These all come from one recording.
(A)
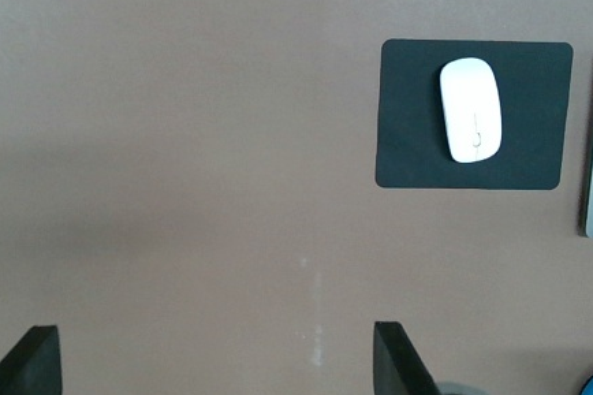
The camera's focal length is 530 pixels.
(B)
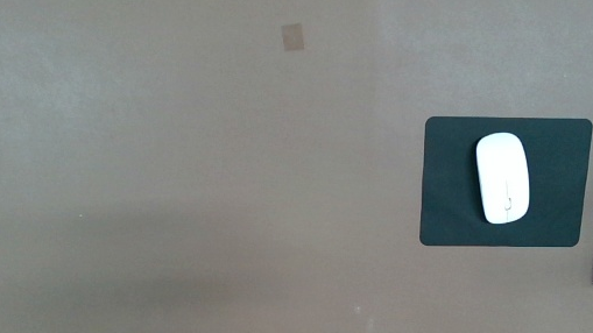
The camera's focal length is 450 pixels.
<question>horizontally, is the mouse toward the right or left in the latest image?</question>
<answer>Right.</answer>
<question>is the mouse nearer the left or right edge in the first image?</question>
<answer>Right.</answer>
